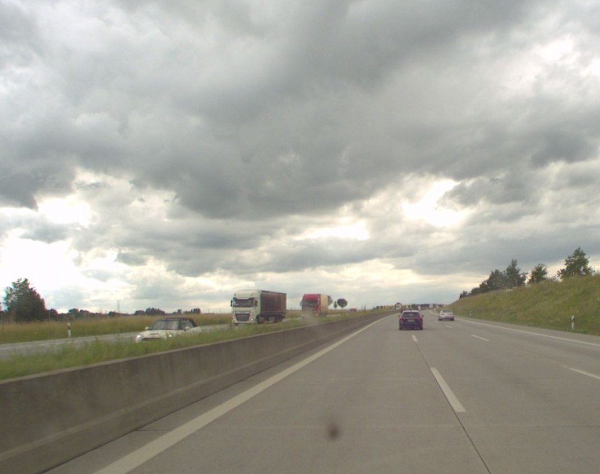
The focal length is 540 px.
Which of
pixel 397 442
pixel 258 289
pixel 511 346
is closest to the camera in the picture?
pixel 397 442

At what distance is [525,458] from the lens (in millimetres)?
5034

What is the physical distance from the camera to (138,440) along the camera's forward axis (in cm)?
672

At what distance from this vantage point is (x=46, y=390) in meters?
5.96

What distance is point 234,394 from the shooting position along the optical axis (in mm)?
10097

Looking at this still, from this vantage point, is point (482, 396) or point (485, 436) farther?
point (482, 396)

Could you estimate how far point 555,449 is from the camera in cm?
520

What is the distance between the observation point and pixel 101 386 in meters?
6.94

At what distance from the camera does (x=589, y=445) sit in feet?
17.3

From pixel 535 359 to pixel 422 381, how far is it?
559cm

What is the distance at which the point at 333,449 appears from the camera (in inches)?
226

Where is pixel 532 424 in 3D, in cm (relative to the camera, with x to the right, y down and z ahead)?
(299, 237, 638)

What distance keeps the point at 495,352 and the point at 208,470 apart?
14.6 m

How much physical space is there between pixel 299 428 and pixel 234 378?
5037 mm

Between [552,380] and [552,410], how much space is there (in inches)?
142

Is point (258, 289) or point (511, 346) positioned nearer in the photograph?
point (511, 346)

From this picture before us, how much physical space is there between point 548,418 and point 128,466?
5.18 metres

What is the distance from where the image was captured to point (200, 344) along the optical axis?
35.5 ft

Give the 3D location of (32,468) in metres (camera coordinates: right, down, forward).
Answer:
(-2.45, 2.16, 5.40)

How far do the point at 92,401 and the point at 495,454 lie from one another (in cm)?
464

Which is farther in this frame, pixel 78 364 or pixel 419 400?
pixel 419 400

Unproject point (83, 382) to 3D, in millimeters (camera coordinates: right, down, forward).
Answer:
(-2406, 1673, 6580)

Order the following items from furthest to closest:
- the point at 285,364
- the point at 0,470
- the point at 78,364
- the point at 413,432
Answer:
the point at 285,364, the point at 78,364, the point at 413,432, the point at 0,470
